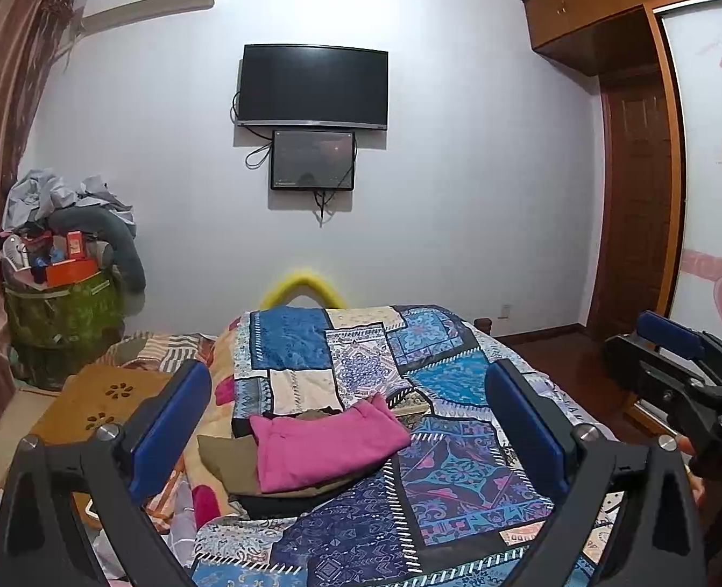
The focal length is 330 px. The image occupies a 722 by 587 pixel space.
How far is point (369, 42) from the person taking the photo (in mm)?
1373

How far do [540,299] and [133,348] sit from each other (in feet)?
7.716

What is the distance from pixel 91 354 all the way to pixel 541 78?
9.834 feet

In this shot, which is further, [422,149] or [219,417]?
[422,149]

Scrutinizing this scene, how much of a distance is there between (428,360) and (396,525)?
0.552 metres

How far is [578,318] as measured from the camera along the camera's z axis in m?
2.271

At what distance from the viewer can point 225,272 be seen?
1.568 meters

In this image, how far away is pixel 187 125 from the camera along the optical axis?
1314 millimetres

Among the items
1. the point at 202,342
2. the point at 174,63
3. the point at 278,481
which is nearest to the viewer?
the point at 278,481

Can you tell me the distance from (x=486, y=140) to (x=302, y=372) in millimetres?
1639

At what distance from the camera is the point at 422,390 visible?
64.3cm

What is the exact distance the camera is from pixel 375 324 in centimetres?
96.2

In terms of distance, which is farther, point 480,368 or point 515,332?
point 515,332

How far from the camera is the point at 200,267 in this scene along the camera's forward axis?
153.1 centimetres

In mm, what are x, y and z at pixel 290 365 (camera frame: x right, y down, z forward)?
(-173, 181, 799)

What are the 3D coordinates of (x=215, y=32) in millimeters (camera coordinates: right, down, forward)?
(-743, -1329, 1182)

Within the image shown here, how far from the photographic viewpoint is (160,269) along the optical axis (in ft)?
4.855

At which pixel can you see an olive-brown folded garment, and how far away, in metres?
(228, 465), 0.457 metres
